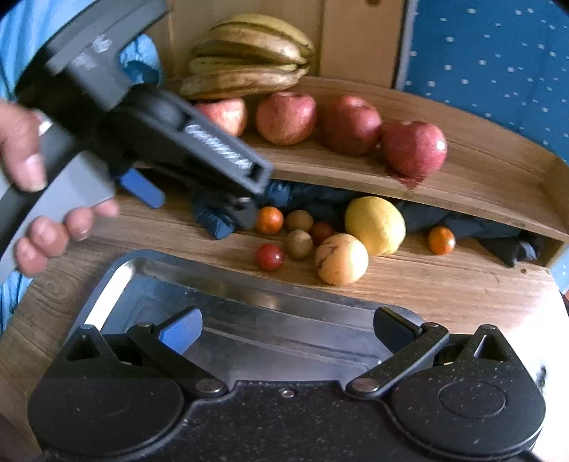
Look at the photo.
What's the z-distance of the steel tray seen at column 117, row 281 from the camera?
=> The steel tray seen at column 117, row 281 sits about 21.9 cm away.
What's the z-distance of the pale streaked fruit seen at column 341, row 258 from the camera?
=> The pale streaked fruit seen at column 341, row 258 sits about 22.0 cm away.
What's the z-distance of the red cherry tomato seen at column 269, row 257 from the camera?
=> The red cherry tomato seen at column 269, row 257 sits about 24.1 cm away.
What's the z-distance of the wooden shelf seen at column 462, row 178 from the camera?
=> The wooden shelf seen at column 462, row 178 sits about 25.8 cm away.
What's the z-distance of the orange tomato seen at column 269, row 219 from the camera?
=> The orange tomato seen at column 269, row 219 sits about 26.7 cm away.
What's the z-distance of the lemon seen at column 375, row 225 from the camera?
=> The lemon seen at column 375, row 225 sits about 23.4 cm away.
